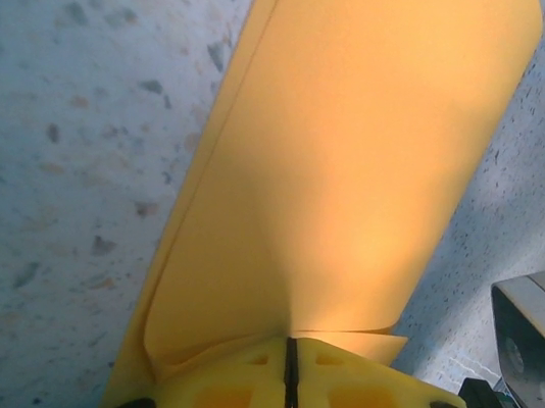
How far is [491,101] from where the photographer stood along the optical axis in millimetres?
124

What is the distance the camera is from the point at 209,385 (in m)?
0.068

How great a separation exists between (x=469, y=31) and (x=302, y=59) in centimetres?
5.9

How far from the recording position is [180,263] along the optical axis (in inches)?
2.48

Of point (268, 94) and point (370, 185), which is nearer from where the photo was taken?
point (268, 94)

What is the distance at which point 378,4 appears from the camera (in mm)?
72

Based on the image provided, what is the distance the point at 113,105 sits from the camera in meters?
0.048

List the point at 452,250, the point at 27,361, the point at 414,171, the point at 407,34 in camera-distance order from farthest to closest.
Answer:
the point at 452,250 → the point at 414,171 → the point at 407,34 → the point at 27,361

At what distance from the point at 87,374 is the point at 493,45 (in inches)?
4.95

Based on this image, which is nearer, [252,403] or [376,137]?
[252,403]

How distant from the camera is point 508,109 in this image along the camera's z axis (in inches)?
5.69

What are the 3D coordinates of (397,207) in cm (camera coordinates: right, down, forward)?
(3.3, 0.1, 10.5)

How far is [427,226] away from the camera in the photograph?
12.6 cm

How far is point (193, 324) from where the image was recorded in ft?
0.229

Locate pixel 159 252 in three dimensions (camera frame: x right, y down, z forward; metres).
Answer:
(-0.017, 0.007, 0.060)

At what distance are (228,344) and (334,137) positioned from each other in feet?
0.150

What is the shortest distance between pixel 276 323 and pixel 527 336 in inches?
2.74

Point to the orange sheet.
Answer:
(367, 151)
